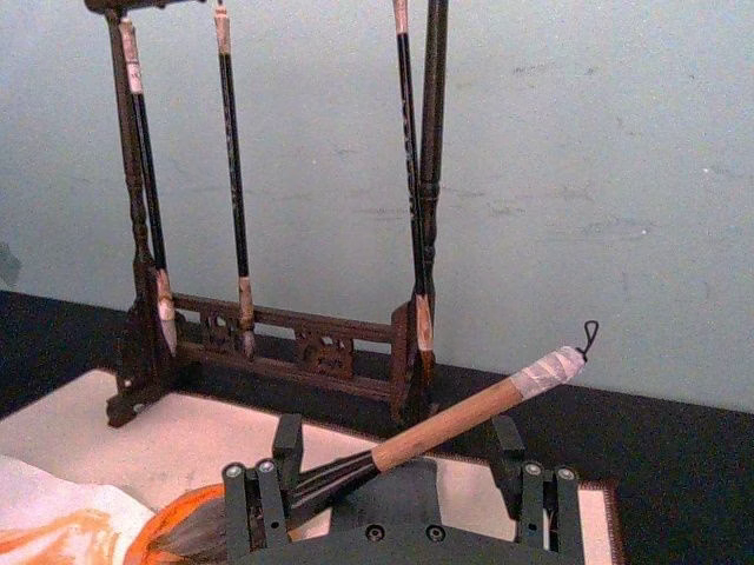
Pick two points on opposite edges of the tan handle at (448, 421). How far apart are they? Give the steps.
True size ≈ 11.6 cm
Opposite edges: (374, 459), (581, 355)
Size in pixels = √((581 − 374)² + (459 − 355)²) = 232 px
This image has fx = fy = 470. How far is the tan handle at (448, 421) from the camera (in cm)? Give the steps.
Depth = focal length × true size / size in pixels = 470 × 11.6 / 232 = 23.5 cm
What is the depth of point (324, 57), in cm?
45.6
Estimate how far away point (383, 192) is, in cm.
47.7
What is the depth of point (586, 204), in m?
0.410
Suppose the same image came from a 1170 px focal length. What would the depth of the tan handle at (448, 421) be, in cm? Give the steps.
Depth = focal length × true size / size in pixels = 1170 × 11.6 / 232 = 58.5 cm
